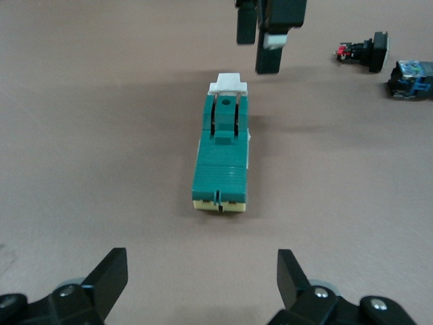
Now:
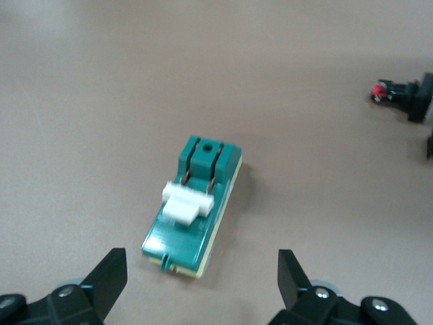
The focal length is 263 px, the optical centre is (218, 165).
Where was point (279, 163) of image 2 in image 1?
[280, 116]
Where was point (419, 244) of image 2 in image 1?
[405, 154]
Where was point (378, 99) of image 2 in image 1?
[343, 58]
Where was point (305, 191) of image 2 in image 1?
[308, 132]
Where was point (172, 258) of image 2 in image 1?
[223, 193]
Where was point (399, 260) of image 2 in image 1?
[395, 167]
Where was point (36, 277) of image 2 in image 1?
[87, 245]
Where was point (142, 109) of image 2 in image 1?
[138, 92]
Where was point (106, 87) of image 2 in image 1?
[94, 79]
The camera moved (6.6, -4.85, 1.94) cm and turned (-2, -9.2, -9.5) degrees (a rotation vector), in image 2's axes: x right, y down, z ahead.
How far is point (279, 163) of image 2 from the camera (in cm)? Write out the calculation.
Same point in image 1: (280, 116)
Lens distortion: small
Corrected for the turn = (280, 116) rotated by (2, 9.2, 9.5) degrees = (336, 119)
Shift in x = 336 - 279 = 57 px
Pixels from centre = 336 - 218 = 118 px
Depth = (focal length * move right - pixels from centre * move ahead) / shift = (263 * 6.6 - 118 * 1.94) / 57 = (1735.8 - 228.92) / 57 = 1506.88 / 57 = 26.4 cm
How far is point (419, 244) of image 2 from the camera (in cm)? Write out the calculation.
Same point in image 1: (405, 154)
Lens distortion: small
Corrected for the turn = (405, 154) rotated by (2, 9.2, 9.5) degrees = (477, 182)
Shift in y = 182 - 244 = -62 px
Pixels from centre = 182 - 165 = 17 px
Depth = (focal length * move down - pixels from centre * move ahead) / shift = (263 * (-4.85) - 17 * 1.94) / (-62) = (-1275.55 - 32.98) / (-62) = -1308.53 / (-62) = 21.1 cm
